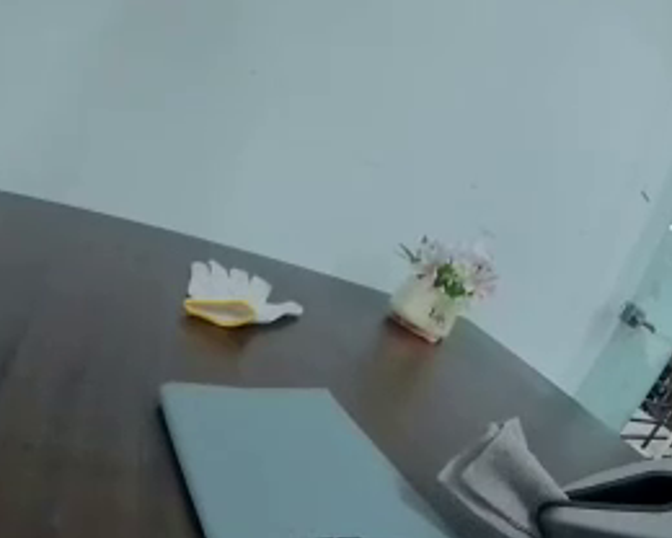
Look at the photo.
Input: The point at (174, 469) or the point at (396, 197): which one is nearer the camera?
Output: point at (174, 469)
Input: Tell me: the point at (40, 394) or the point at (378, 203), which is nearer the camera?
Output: point at (40, 394)
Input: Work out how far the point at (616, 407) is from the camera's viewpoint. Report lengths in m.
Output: 1.431
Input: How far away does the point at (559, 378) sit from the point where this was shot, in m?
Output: 1.385
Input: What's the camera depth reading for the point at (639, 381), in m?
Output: 1.416
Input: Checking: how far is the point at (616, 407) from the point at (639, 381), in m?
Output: 0.156
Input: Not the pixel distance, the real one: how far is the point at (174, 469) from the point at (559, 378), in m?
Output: 1.570
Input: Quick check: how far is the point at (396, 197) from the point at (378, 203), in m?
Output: 0.047
